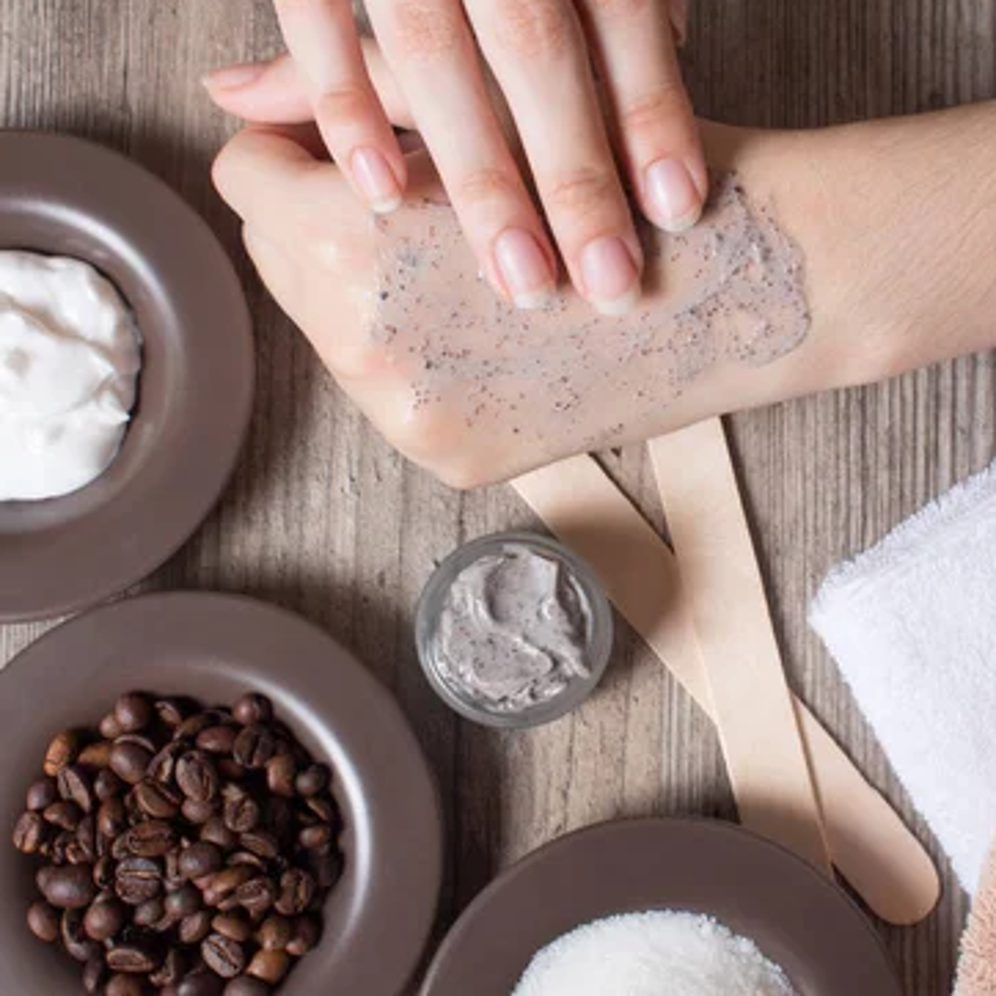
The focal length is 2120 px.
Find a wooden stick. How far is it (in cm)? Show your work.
Pixel: (675, 645)
Edge pixels: (548, 469), (928, 909)
Size in pixels = √((928 - 548)² + (909 - 469)²) = 581 px
True size ≈ 12.5 cm
Depth = focal length · true size / size in pixels = 2120 · 12.5 / 581 = 45.6 cm
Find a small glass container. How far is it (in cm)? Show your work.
Pixel: (590, 614)
Edge pixels: (416, 628), (612, 634)
Size in pixels = √((612 - 416)² + (634 - 628)²) = 196 px
True size ≈ 4.0 cm
Depth = focal length · true size / size in pixels = 2120 · 4.0 / 196 = 43.3 cm
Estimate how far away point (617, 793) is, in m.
0.459
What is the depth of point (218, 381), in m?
0.440
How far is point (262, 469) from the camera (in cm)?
46.2
